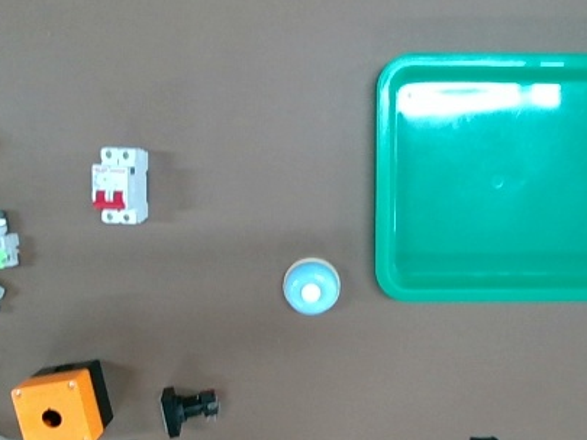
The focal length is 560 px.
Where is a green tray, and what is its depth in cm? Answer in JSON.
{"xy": [532, 170], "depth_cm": 62.3}
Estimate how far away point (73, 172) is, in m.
0.62
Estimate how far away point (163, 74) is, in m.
0.60
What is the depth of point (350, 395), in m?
0.67
